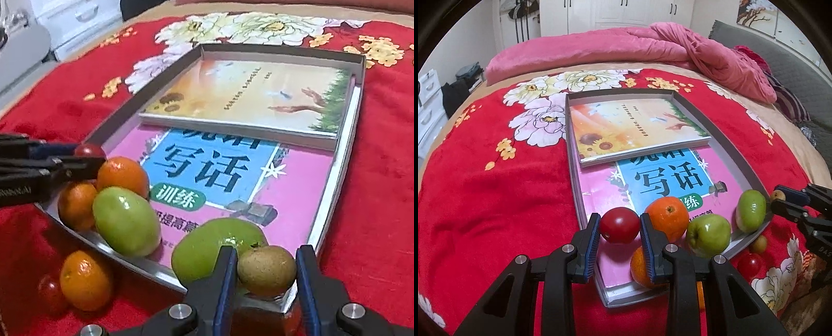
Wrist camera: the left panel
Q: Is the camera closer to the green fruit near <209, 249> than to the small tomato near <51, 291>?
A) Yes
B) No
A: A
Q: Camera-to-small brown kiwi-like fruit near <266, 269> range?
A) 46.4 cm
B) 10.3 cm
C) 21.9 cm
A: B
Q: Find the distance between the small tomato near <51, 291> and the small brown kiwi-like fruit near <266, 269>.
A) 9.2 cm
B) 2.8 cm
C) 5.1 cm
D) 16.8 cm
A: D
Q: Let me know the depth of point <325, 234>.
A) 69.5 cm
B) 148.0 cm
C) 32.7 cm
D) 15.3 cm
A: D
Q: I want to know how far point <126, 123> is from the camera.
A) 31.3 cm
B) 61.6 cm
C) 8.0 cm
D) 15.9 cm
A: A
